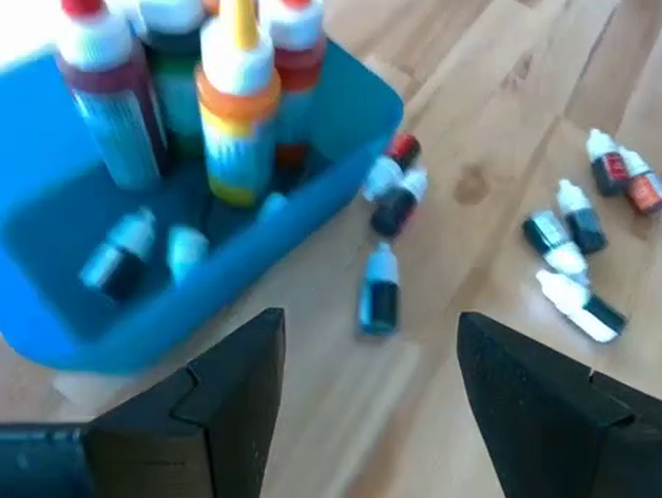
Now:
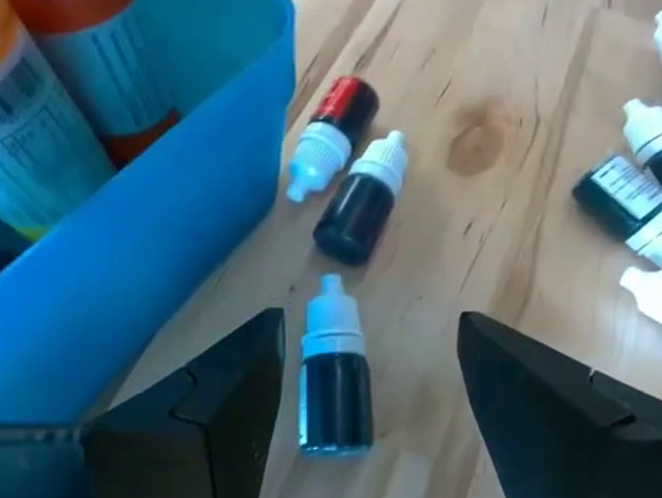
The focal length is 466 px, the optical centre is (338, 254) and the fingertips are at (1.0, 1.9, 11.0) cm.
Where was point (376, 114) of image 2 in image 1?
[418, 157]
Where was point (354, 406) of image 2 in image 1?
[392, 307]
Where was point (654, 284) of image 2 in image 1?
[553, 280]
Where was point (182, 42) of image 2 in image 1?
[330, 102]
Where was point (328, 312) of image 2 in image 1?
[382, 260]
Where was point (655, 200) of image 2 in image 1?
[564, 237]
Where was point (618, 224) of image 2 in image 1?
[541, 246]
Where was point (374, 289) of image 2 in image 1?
[402, 255]
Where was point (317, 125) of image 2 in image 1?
[385, 158]
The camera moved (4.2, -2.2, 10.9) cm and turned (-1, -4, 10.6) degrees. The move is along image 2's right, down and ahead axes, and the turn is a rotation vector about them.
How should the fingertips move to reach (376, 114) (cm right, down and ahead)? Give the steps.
Match in image 1: (418, 157)
Lens distortion: small
Corrected for the turn = (418, 157) rotated by (1, 4, -10.6) degrees = (432, 131)
Disparity in x = 432 − 376 = 56 px
Pixels from centre = 432 − 338 = 94 px
Depth = (focal length × move right − pixels from centre × move ahead) / disparity = (466 × 4.2 − 94 × 10.9) / 56 = (1957.2 − 1024.6) / 56 = 932.6 / 56 = 16.7 cm
Right of the camera = (x − centre x) × depth / focal length = (376 − 338) × 16.7 / 466 = 1.4 cm
Down from the camera = (y − centre y) × depth / focal length = (114 − 254) × 16.7 / 466 = -5.0 cm
Offset = (right, down, depth) − fingertips = (1.4, -5.0, 16.7) − (1.0, 1.9, 11.0) = (0.4, -6.9, 5.7) cm
Between the fingers? no
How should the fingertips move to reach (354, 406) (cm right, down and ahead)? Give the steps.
Match in image 1: (392, 307)
Lens distortion: small
Corrected for the turn = (392, 307) rotated by (1, 4, -10.6) degrees = (433, 285)
Disparity in y = 285 − 406 = -121 px
Pixels from centre = 285 − 254 = 31 px
Depth = (focal length × move down − pixels from centre × move ahead) / disparity = (466 × (-2.2) − 31 × 10.9) / (-121) = (-1025.2 − 337.9) / (-121) = -1363.1 / (-121) = 11.3 cm
Right of the camera = (x − centre x) × depth / focal length = (354 − 338) × 11.3 / 466 = 0.4 cm
Down from the camera = (y − centre y) × depth / focal length = (406 − 254) × 11.3 / 466 = 3.7 cm
Offset = (right, down, depth) − fingertips = (0.4, 3.7, 11.3) − (1.0, 1.9, 11.0) = (-0.6, 1.8, 0.3) cm
Between the fingers? no
